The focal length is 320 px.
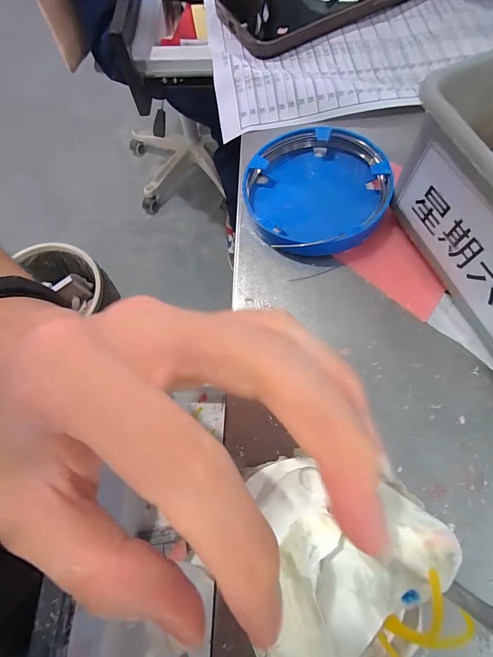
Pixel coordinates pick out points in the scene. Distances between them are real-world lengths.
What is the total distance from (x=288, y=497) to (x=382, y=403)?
2.76 inches

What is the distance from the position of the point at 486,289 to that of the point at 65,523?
0.17 metres

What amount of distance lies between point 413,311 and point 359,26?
241 mm

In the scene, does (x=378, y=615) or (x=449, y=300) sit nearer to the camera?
(x=378, y=615)

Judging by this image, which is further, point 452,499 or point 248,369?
point 452,499

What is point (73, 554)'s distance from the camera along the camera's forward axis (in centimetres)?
8.7

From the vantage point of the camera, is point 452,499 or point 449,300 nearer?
point 452,499

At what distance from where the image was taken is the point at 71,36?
2.410ft

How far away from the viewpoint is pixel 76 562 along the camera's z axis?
0.09 metres

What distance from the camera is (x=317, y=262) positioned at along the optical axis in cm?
16.9

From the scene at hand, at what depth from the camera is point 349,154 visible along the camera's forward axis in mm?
185

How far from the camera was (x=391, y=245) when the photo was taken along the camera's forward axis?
0.555 ft

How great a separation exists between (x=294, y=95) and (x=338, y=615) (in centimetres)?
26.3

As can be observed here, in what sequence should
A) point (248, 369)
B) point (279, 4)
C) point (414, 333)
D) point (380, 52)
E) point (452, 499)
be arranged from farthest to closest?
1. point (279, 4)
2. point (380, 52)
3. point (414, 333)
4. point (452, 499)
5. point (248, 369)

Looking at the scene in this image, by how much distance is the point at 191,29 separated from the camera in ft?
1.65

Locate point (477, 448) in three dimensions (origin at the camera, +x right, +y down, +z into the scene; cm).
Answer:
(10.0, 5.2, 13.7)

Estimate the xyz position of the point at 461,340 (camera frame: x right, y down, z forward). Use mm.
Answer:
(104, 5, 151)

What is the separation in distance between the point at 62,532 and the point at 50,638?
0.18 meters

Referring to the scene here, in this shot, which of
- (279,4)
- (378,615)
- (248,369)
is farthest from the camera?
(279,4)

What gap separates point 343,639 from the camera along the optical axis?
0.324 ft

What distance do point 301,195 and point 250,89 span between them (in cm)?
9.3

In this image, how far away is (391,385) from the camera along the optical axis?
0.483 ft

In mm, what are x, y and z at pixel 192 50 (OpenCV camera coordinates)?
(-76, -403, 446)
